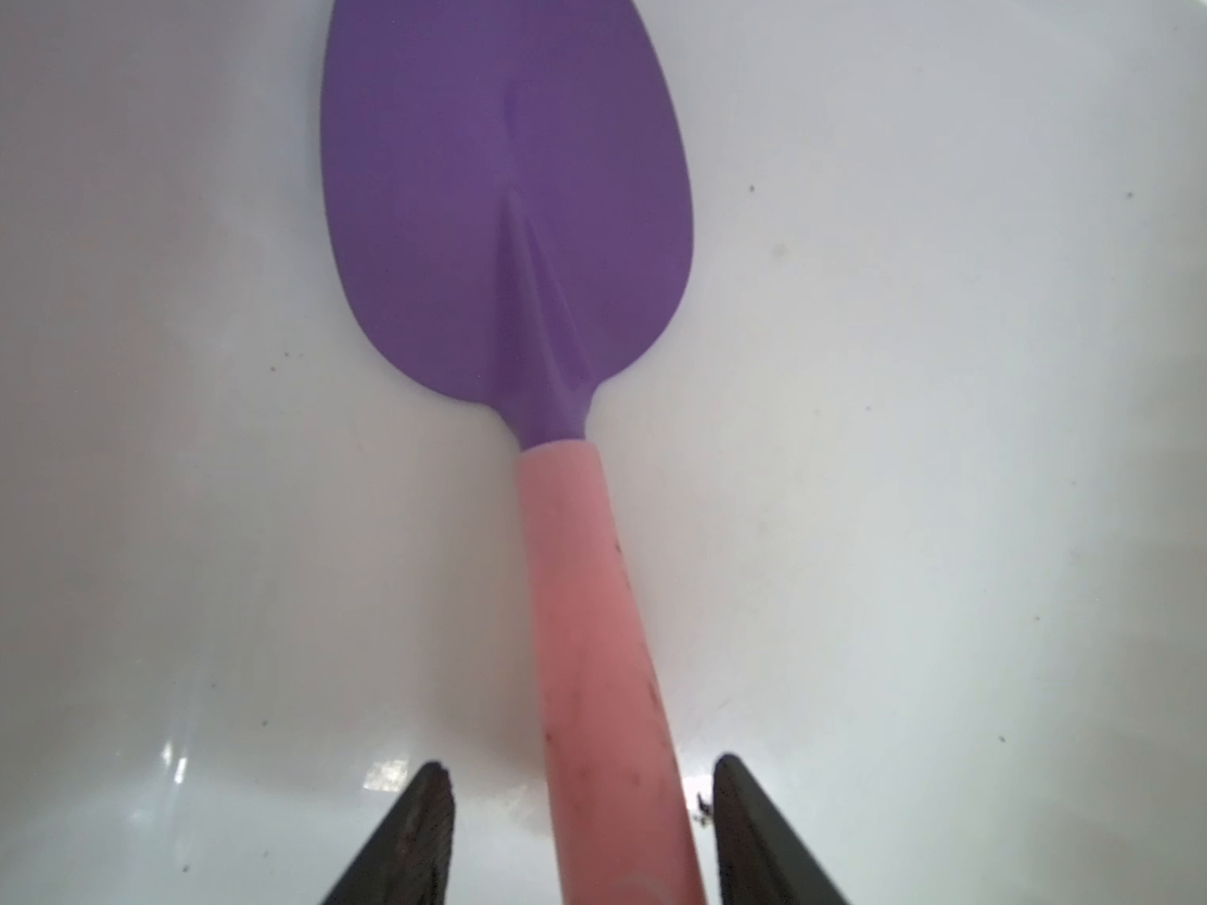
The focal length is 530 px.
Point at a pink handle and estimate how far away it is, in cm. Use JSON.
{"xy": [629, 871], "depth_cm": 7.0}
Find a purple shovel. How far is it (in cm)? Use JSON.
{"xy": [508, 182], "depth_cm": 10.7}
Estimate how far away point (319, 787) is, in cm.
11.0
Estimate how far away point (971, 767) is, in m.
0.13
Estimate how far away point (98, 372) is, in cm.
9.9
